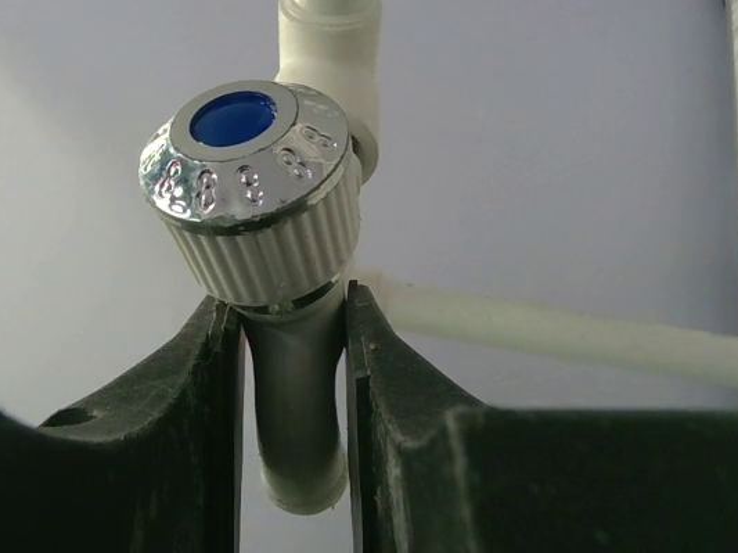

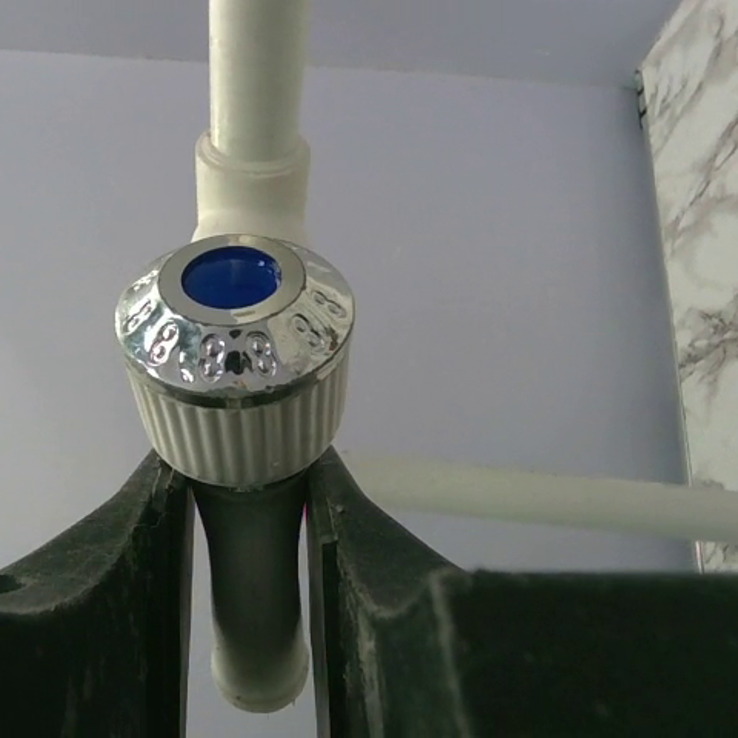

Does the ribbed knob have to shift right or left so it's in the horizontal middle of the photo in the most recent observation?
right
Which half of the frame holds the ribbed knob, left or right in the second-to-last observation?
left
